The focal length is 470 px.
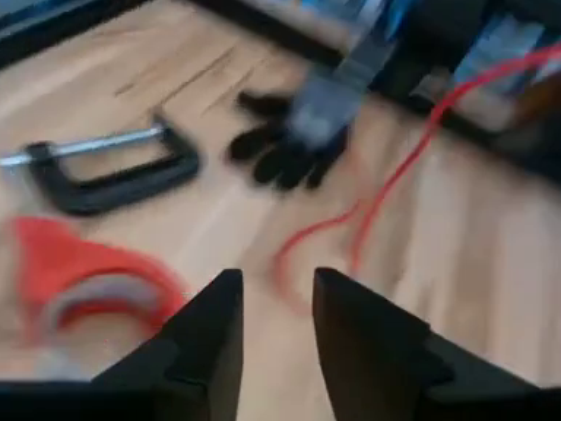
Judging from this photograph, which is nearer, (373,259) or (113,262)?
(113,262)

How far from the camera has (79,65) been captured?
50.4cm

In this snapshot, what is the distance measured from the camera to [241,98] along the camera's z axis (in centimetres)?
53.0

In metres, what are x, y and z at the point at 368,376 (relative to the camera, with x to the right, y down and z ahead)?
(0.013, 0.025, 0.074)

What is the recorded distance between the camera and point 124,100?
488mm

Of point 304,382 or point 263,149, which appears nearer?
point 304,382

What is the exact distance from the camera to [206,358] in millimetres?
65

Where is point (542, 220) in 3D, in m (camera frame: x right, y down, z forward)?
(0.309, 0.011, 0.599)

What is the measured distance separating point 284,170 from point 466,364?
415mm

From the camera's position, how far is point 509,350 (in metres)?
0.43

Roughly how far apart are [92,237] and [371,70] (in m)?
0.46

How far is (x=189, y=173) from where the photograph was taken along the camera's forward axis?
432 millimetres

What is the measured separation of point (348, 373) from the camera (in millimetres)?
83

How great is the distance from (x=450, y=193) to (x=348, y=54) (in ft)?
0.82

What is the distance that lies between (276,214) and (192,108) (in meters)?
0.16

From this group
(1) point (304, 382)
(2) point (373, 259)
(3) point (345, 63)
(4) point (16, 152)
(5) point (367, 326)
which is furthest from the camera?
(3) point (345, 63)

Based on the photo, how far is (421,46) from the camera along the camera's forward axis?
61.9 centimetres
